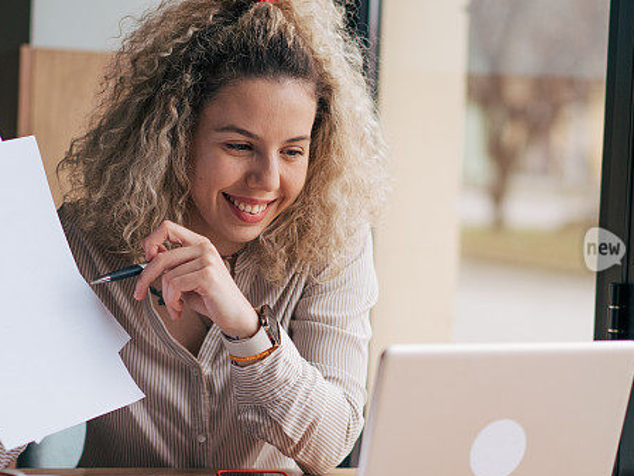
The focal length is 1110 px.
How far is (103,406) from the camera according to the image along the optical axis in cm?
122

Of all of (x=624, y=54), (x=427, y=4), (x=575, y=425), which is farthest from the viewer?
(x=427, y=4)

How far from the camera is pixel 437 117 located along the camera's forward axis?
2.57 m

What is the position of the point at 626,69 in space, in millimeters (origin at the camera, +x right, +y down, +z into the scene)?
(462, -251, 1658)

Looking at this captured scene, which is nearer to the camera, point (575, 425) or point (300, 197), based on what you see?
point (575, 425)

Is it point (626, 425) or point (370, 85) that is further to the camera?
point (370, 85)

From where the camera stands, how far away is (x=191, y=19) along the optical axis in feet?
5.64

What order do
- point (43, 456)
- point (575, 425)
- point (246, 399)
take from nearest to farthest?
point (575, 425)
point (246, 399)
point (43, 456)

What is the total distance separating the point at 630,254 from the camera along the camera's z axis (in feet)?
5.38

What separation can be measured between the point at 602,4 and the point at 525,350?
88cm

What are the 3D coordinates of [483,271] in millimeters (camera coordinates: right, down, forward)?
(350, 71, 2329)

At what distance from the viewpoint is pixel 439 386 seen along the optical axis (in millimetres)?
1056

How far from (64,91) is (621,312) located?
4.74 feet

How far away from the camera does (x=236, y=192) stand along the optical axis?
1.62m

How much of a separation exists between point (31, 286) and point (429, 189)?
4.89ft

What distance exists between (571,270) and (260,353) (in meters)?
0.68

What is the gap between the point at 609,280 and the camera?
168 cm

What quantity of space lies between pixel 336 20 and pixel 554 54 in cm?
44

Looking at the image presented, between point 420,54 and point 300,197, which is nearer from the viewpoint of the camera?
point 300,197

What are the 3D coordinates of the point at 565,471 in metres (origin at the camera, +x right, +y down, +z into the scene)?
(0.26, 0.24, 1.16)

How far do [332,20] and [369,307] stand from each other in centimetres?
48

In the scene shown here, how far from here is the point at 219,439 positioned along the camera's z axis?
1.63 m

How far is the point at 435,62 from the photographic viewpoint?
8.47ft
